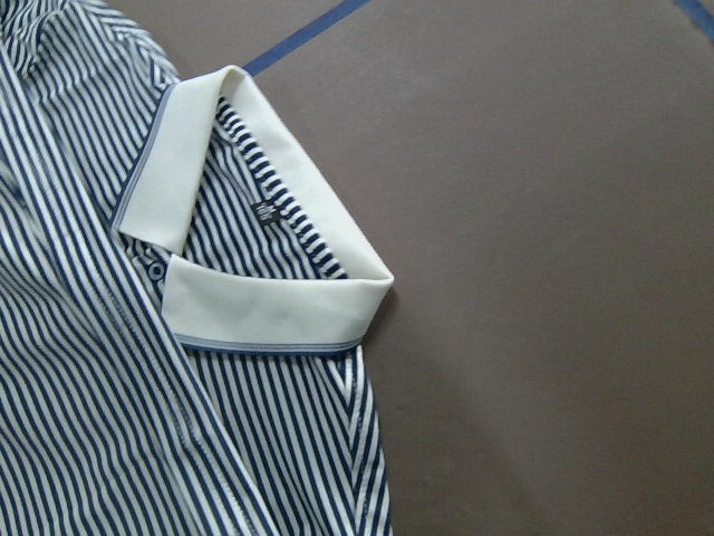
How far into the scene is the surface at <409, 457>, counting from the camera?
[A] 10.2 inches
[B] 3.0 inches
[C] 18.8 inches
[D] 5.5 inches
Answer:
[A] 10.2 inches
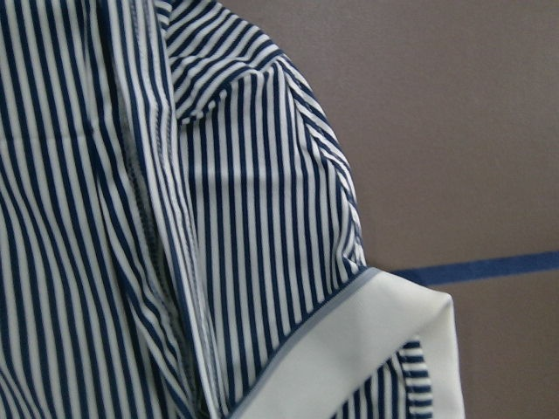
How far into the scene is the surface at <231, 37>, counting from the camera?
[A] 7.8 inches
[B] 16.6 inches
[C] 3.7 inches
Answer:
[A] 7.8 inches
